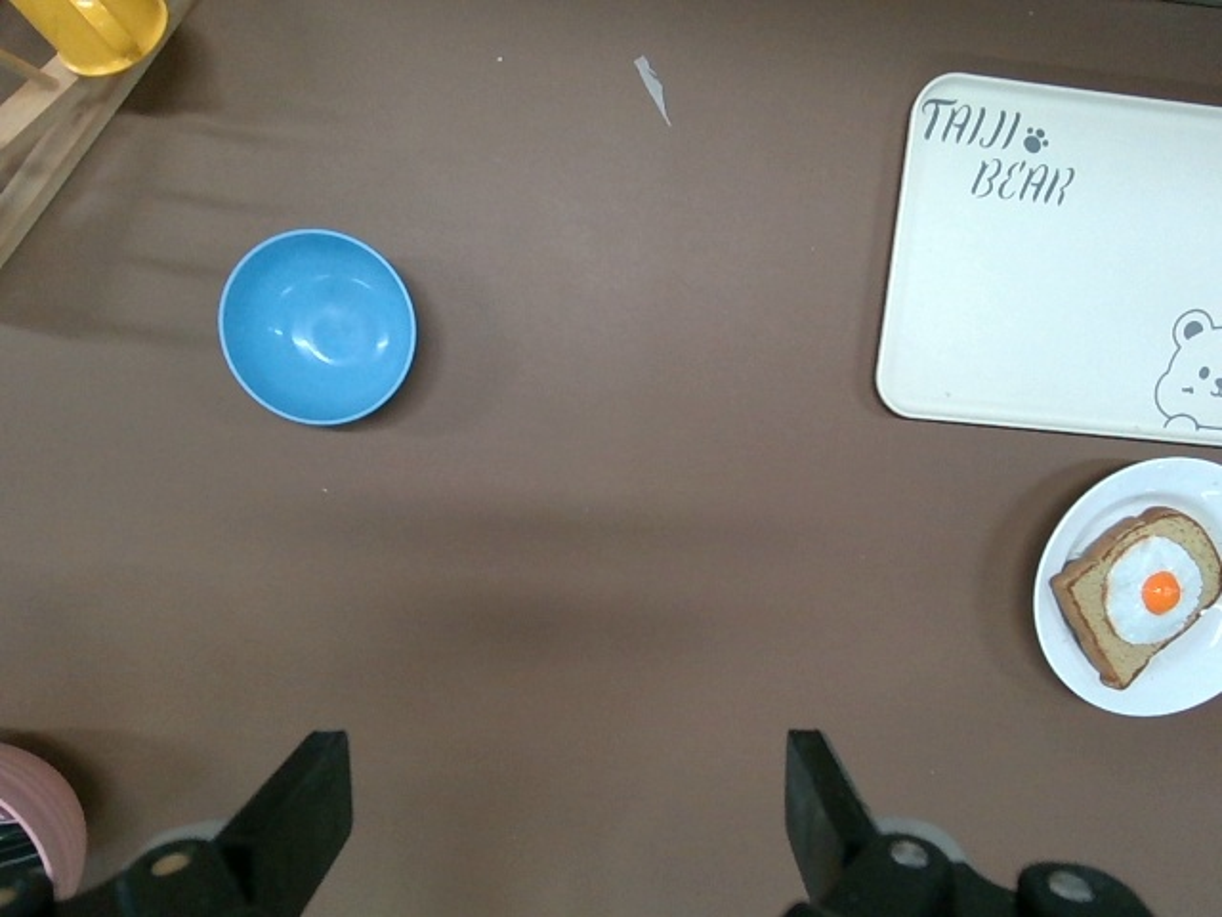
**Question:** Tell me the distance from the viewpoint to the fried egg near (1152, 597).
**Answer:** 59.9 centimeters

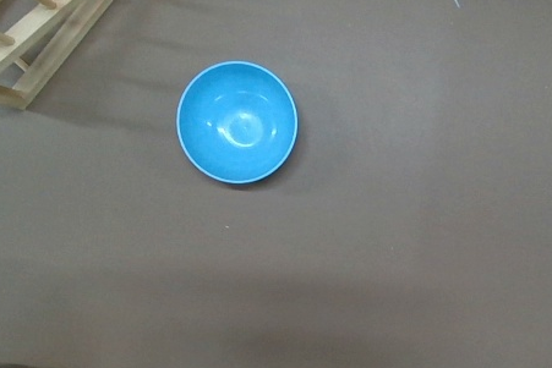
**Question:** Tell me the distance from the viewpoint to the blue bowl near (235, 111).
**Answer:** 56.5 centimeters

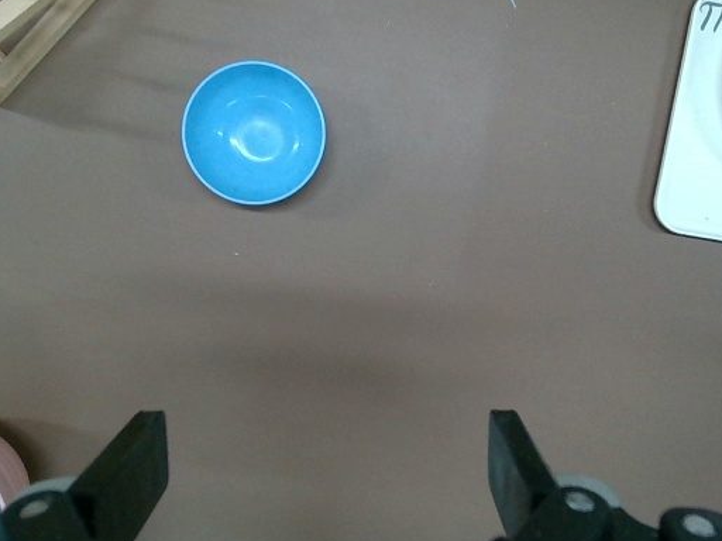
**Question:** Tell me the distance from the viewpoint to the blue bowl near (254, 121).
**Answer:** 55.3 centimeters

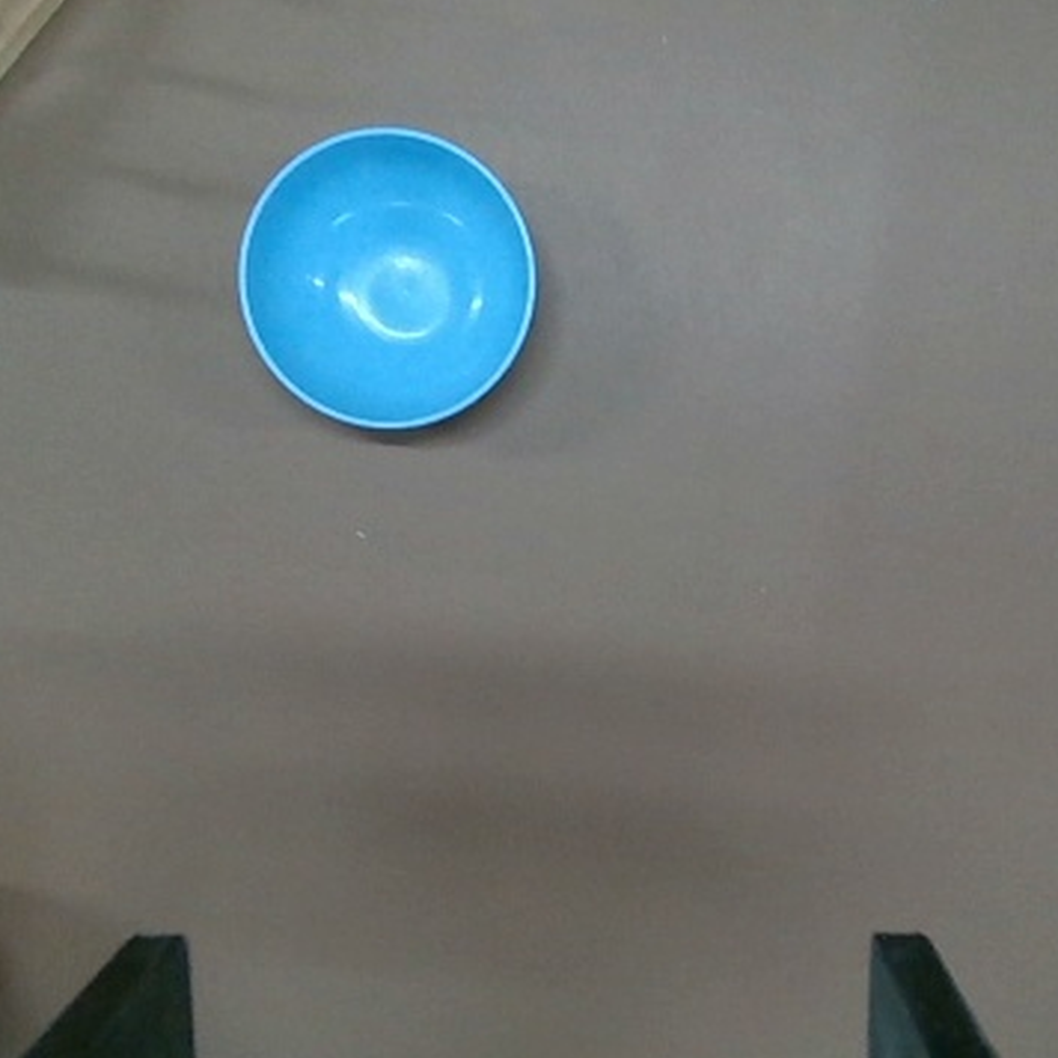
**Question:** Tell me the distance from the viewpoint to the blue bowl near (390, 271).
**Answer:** 56.2 centimeters

